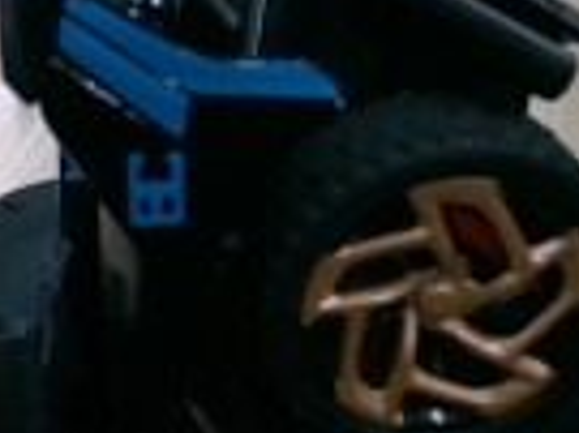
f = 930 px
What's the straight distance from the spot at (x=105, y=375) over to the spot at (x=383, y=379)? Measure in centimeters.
2.6 centimeters.
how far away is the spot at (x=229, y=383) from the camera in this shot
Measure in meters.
0.071 meters.
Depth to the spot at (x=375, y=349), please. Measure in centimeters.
6.9 centimeters.
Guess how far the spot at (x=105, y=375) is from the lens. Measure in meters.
0.081 meters.
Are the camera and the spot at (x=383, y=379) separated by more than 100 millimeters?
No.
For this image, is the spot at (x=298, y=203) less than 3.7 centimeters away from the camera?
No.
